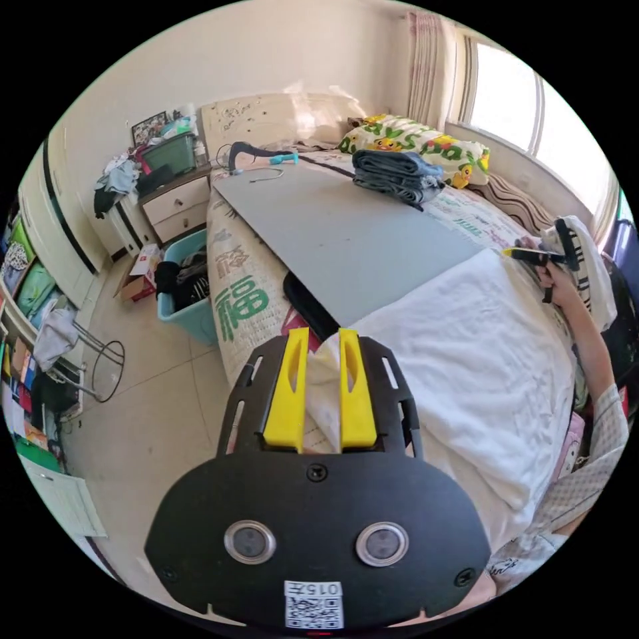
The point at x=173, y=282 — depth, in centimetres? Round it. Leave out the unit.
73
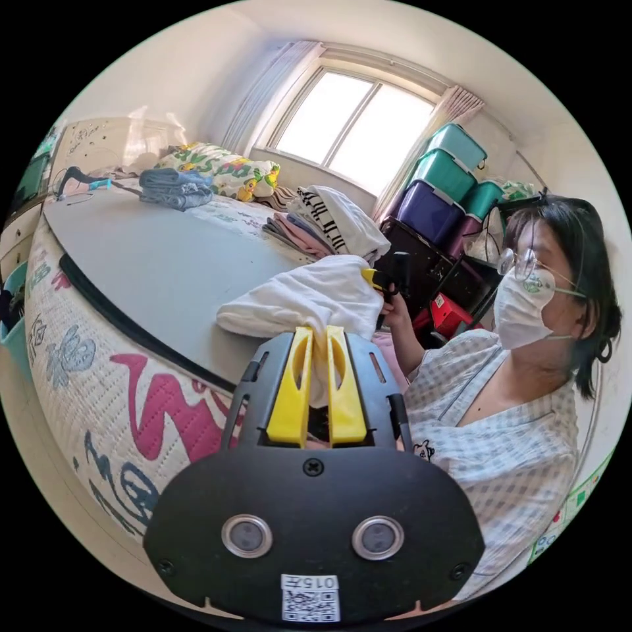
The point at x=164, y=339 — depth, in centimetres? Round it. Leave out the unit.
21
